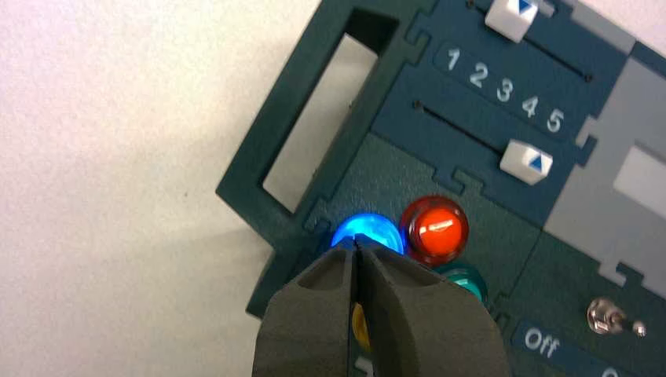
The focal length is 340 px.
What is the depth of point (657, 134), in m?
0.173
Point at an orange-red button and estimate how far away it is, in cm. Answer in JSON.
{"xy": [433, 228], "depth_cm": 15.1}
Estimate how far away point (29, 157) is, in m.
0.220
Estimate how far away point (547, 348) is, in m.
0.167
